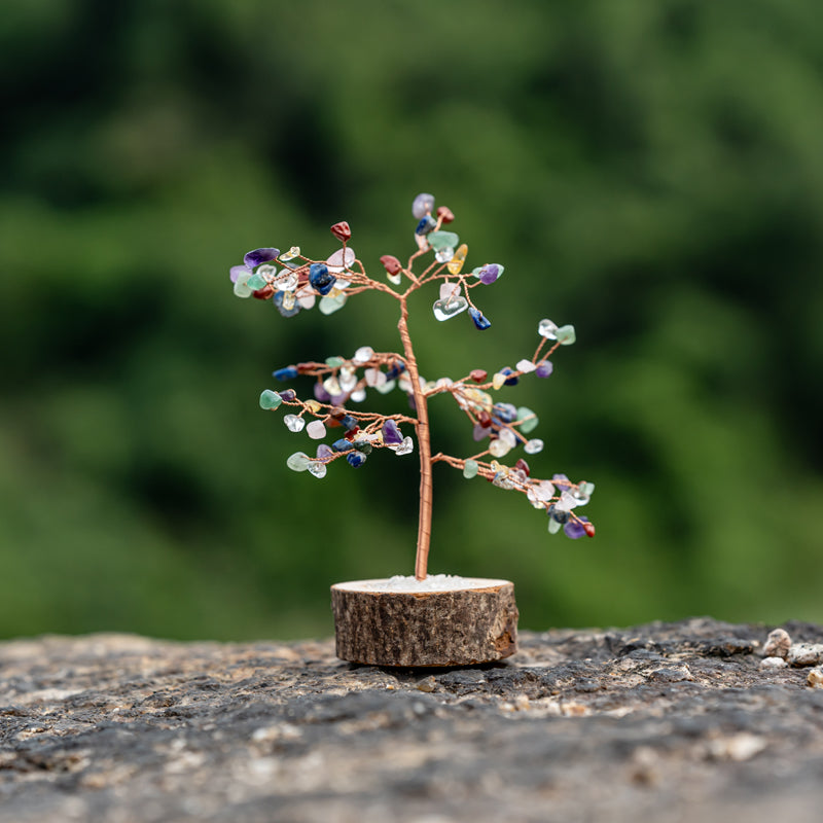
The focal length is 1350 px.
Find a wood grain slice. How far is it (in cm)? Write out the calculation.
Position in the image: (424, 622)
Opposite edges: (335, 622), (516, 622)
Apparent span = 516 - 335 = 181 px
Actual span ≈ 5.4 cm
Depth = focal length * actual span / apparent span = 1350 * 5.4 / 181 = 40.3 cm
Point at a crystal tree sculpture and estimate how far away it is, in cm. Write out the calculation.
Position in the image: (403, 372)
Opposite edges: (255, 249), (592, 536)
Apparent span = sqrt((592 - 255)^2 + (536 - 249)^2) = 443 px
Actual span ≈ 13.7 cm
Depth = focal length * actual span / apparent span = 1350 * 13.7 / 443 = 41.7 cm
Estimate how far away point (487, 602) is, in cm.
40.4
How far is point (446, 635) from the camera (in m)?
0.399
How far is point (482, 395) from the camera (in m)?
0.434
